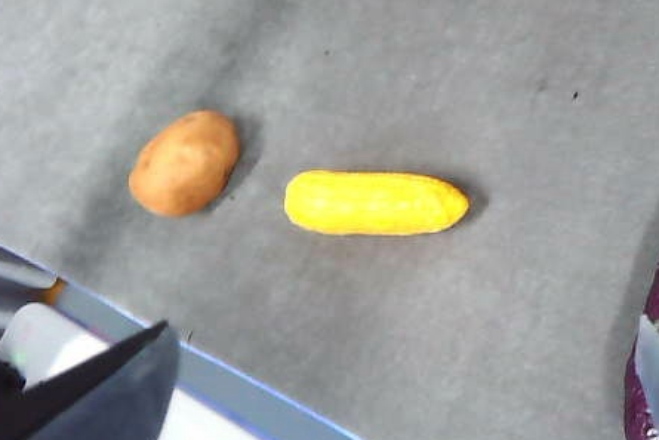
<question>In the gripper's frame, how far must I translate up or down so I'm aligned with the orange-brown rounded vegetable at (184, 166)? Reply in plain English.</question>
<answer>The up/down move of the end effector in its own frame that lines it up with the orange-brown rounded vegetable at (184, 166) is 8.0 centimeters down.</answer>
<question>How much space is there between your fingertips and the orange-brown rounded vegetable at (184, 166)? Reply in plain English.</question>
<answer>Measured from the fingertips, the orange-brown rounded vegetable at (184, 166) is 41.3 centimeters away.</answer>
